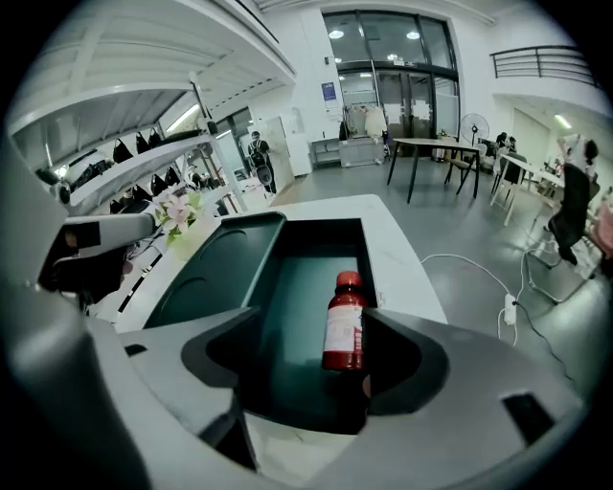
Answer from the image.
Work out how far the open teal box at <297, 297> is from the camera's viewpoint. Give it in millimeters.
191 mm
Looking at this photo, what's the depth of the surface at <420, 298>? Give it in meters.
0.153 m
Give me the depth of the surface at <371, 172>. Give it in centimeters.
272.8 cm
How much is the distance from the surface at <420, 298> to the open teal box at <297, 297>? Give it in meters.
0.163 m
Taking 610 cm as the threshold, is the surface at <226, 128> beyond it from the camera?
no
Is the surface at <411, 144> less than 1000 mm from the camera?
no
